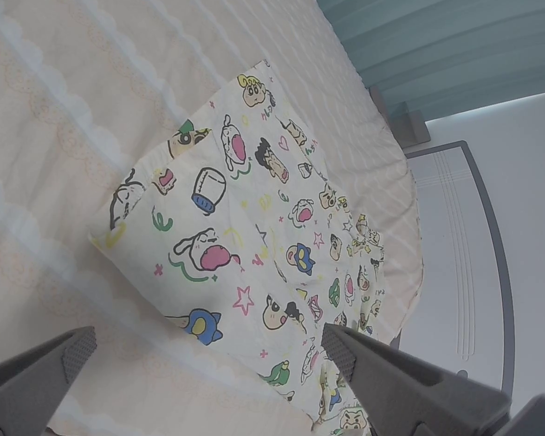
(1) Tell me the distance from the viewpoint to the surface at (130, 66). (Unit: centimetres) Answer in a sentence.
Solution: From the lens, the surface at (130, 66) is about 15.0 cm away.
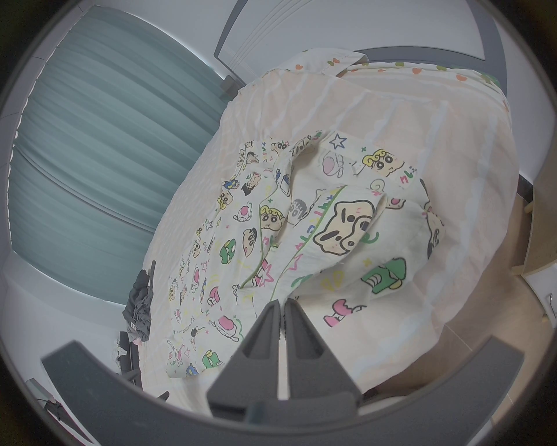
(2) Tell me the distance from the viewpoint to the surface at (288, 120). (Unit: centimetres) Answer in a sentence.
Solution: From the lens, the surface at (288, 120) is about 29.4 cm away.
